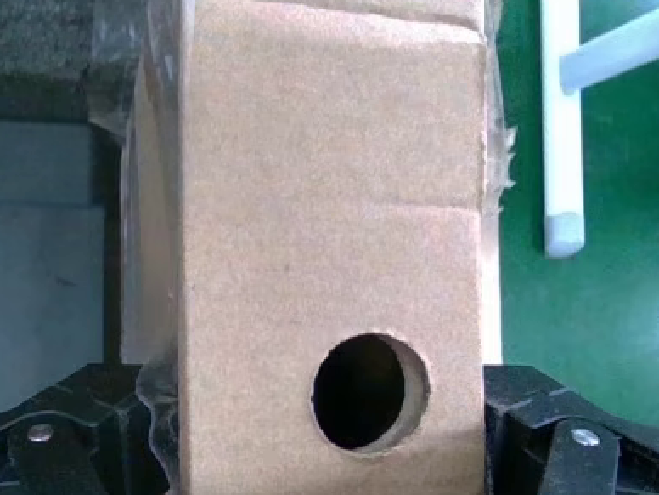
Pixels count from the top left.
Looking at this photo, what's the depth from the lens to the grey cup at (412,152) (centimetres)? no grey cup in this image
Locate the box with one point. (326,199)
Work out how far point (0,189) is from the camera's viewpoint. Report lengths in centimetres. 35.8 cm
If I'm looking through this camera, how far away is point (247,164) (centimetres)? 11.6 cm
